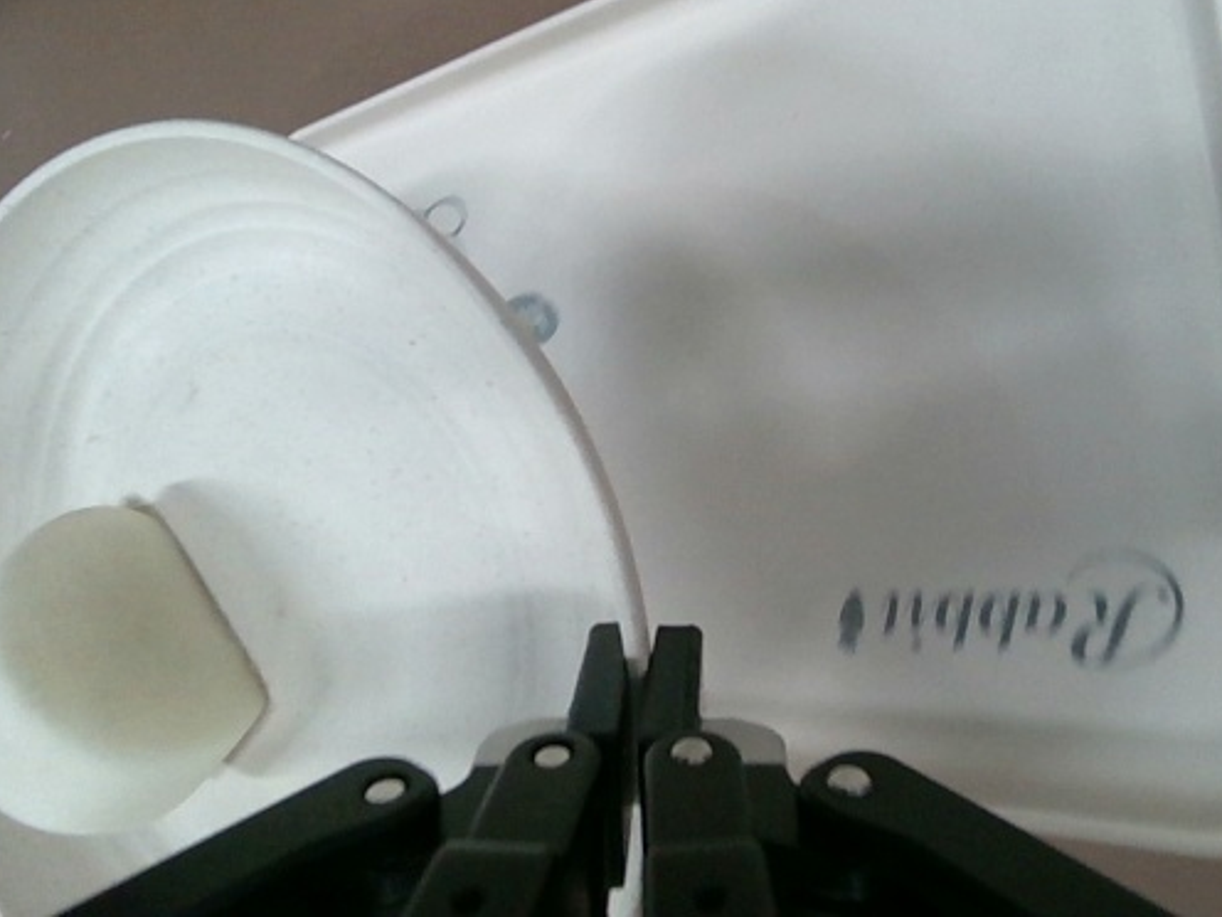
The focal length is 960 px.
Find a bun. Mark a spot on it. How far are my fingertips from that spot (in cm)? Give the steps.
Where the fingertips would meet: at (645, 676), depth ~ 16.4 cm
Bun: at (109, 671), depth ~ 18.9 cm
Forward = object depth - fingertip depth = 18.9 - 16.4 = 2.5 cm
Right of the fingertips ~ -10.9 cm
Down from the fingertips ~ 0.9 cm
Total distance = sqrt(forward**2 + right**2 + down**2) = sqrt(2.5**2 + (-10.9)**2 + 0.9**2) = 11.2 cm
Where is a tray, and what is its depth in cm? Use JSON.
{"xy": [949, 329], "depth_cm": 22.2}
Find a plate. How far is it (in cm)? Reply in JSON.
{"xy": [385, 476], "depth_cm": 19.9}
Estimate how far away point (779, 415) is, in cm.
25.2
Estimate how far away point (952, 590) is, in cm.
23.5
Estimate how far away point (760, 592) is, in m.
0.266
